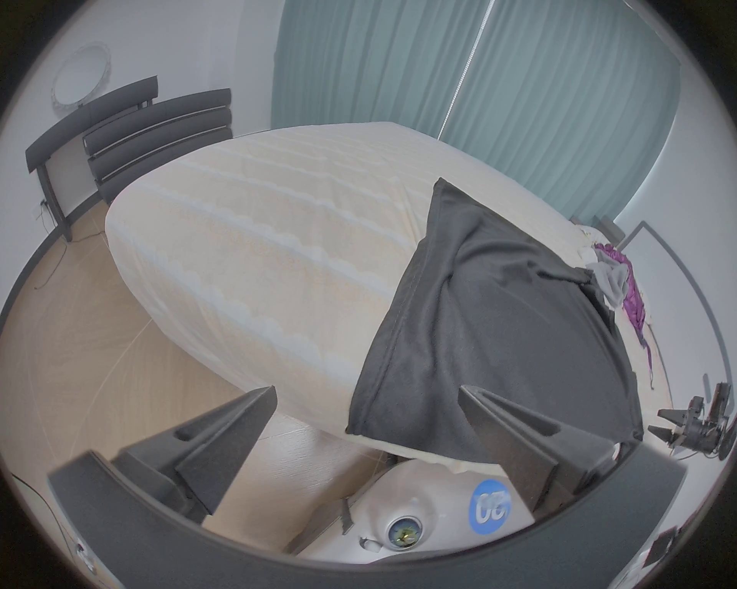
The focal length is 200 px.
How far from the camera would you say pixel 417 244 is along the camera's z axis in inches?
8.44

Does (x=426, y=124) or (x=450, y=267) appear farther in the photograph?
(x=426, y=124)

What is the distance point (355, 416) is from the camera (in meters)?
0.120

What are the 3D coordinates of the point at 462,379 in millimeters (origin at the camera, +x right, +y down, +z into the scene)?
(70, 62, 132)

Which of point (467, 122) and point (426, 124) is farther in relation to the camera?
point (426, 124)

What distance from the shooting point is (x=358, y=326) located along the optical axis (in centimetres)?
14.5

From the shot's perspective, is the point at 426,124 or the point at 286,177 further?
the point at 426,124

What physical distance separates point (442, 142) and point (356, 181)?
1.101m

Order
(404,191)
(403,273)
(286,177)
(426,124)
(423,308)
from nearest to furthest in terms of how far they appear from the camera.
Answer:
(423,308)
(403,273)
(286,177)
(404,191)
(426,124)

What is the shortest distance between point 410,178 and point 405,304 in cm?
30.3

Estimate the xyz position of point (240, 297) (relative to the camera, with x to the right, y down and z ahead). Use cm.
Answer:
(-9.7, 0.2, 13.6)

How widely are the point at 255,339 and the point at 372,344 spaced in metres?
0.086

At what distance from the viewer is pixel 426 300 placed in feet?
0.530

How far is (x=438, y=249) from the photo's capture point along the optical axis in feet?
0.672

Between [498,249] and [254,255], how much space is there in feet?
0.996

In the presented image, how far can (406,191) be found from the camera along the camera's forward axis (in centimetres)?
29.6

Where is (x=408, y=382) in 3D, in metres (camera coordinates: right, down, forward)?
(0.028, 0.060, 0.128)

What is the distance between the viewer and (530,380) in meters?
0.140

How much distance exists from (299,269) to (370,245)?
0.076 meters

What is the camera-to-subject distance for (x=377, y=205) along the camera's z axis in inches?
9.70

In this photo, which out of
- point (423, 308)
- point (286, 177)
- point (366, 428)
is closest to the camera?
point (366, 428)

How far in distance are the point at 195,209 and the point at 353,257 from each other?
0.192 metres

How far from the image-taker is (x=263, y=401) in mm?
79
